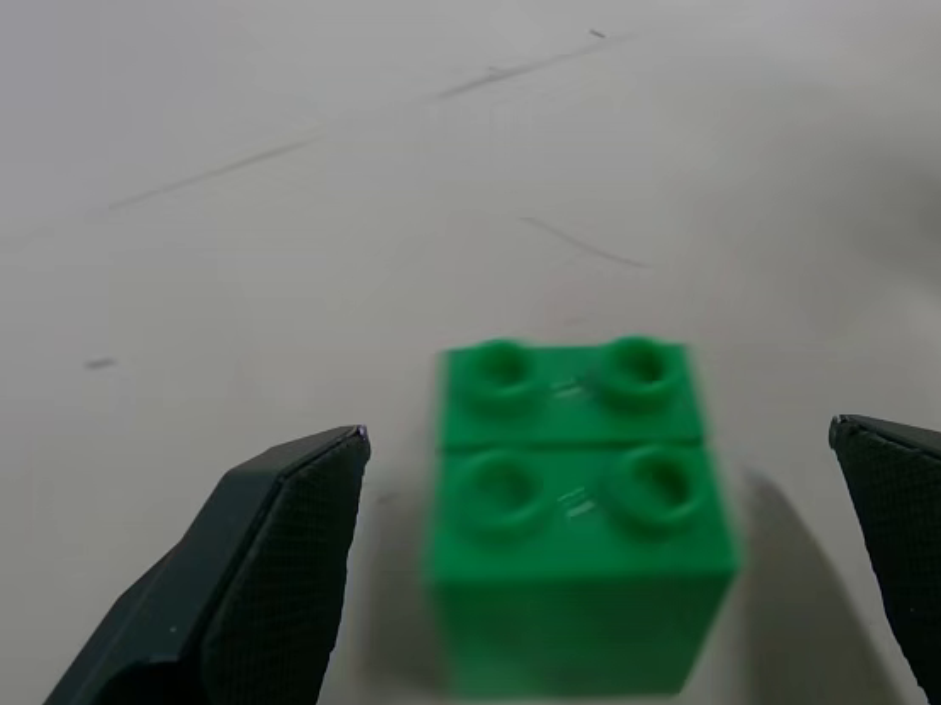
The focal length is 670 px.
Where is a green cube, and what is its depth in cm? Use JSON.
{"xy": [583, 561], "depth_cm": 7.4}
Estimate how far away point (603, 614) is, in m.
0.080
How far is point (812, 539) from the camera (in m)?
0.107
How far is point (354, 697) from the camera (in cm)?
9.2
